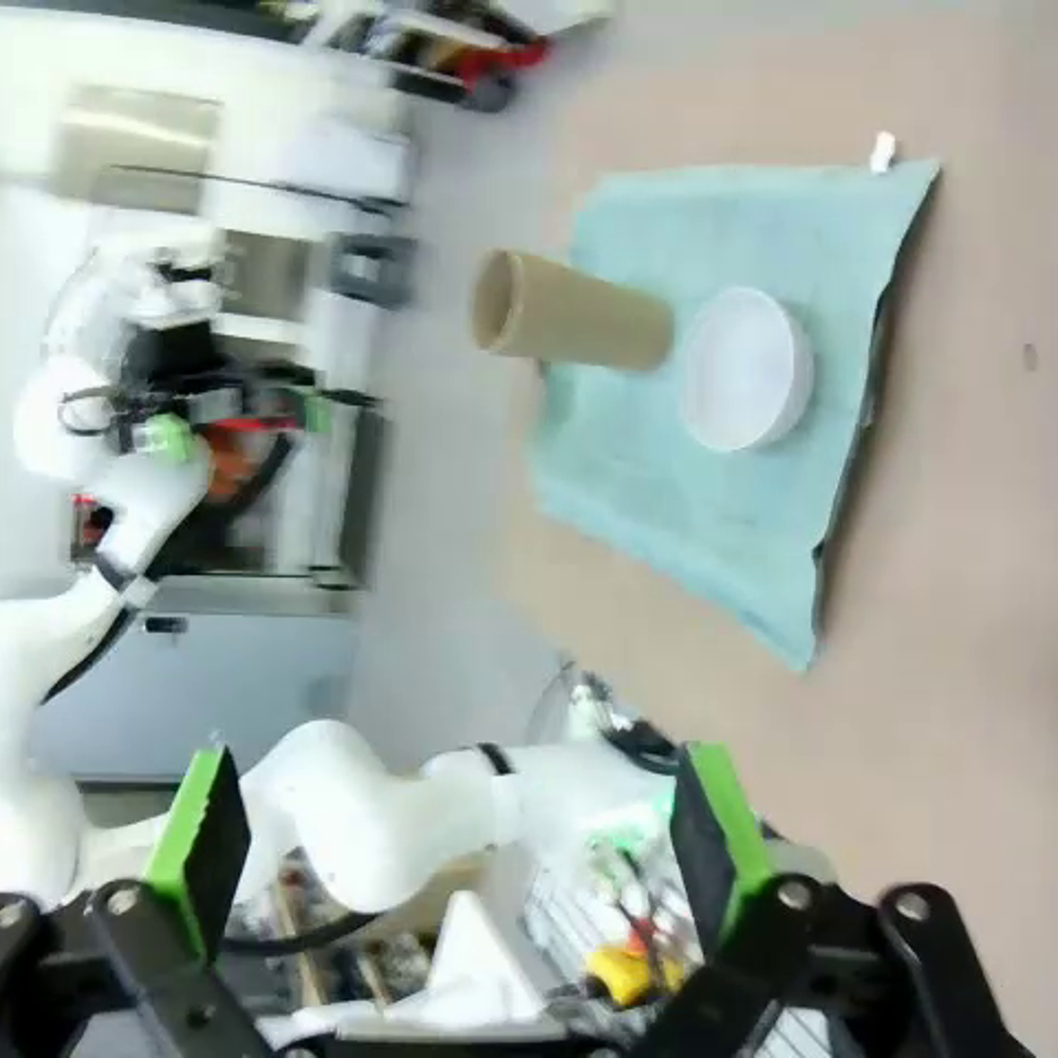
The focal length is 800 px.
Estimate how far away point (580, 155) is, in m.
0.781
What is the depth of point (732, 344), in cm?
54.7
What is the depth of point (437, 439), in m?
3.264
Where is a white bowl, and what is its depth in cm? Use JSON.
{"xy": [748, 380], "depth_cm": 53.0}
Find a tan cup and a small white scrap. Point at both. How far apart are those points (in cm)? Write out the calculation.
Tan cup: pixel (541, 309), depth ≈ 58.7 cm
Small white scrap: pixel (884, 148), depth ≈ 42.3 cm
Difference in the image plane ≈ 22.9 cm
Depth difference = 58.7 - 42.3 = 16.4 cm
Distance = √(difference in the image plane² + depth difference²) = √(22.9² + 16.4²) = 28.2 cm
